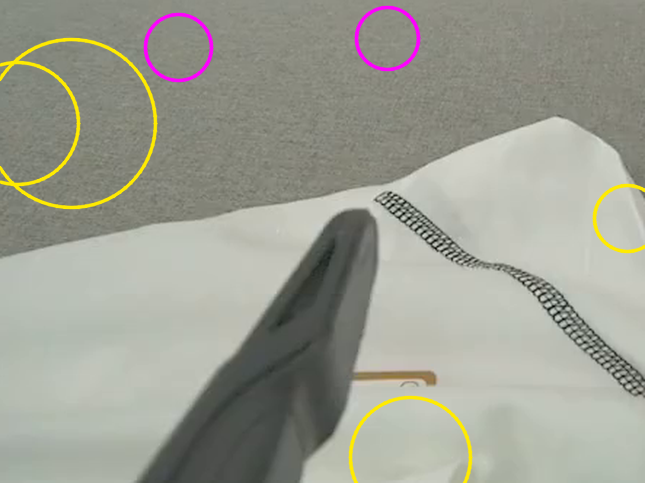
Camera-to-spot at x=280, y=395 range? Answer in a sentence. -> Along the camera's viewing axis, the spot at x=280, y=395 is 8.6 cm out.
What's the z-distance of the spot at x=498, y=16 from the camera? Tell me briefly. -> The spot at x=498, y=16 is at a depth of 41.7 cm.
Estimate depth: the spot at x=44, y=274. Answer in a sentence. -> The camera is separated from the spot at x=44, y=274 by 31.3 cm.
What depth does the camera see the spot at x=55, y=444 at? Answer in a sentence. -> By my estimate, the spot at x=55, y=444 is 26.4 cm from the camera.
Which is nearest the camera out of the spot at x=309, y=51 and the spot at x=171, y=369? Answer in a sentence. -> Of the spot at x=309, y=51 and the spot at x=171, y=369, nearest the camera position is the spot at x=171, y=369.
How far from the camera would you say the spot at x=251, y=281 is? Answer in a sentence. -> The spot at x=251, y=281 appears at a camera distance of 28.3 cm.
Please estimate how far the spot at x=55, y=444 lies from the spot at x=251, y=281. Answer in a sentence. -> The estimated distance from the spot at x=251, y=281 to the spot at x=55, y=444 is 7.7 cm.
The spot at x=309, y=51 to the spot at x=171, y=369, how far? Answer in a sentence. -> From the spot at x=309, y=51 to the spot at x=171, y=369 it is 21.8 cm.
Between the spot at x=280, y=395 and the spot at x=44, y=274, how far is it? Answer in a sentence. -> The straight-line distance between the spot at x=44, y=274 and the spot at x=280, y=395 is 24.7 cm.
